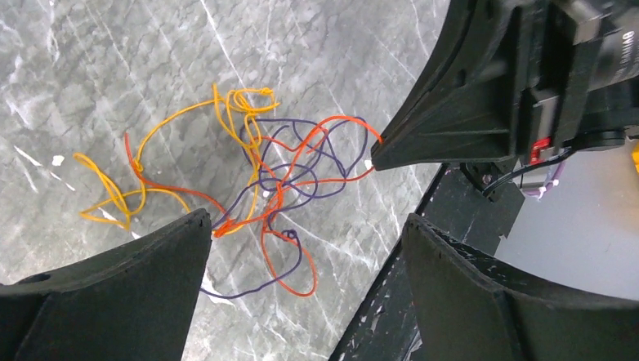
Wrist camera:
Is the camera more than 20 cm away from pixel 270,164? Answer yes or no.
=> Yes
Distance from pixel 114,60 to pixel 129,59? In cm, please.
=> The distance is about 1.0 cm.
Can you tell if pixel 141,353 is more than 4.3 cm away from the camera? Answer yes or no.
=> Yes
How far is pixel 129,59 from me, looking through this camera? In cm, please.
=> Close to 25.1 cm.
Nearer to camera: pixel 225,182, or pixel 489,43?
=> Going with pixel 489,43.
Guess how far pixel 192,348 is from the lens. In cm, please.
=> Its depth is about 25.3 cm.
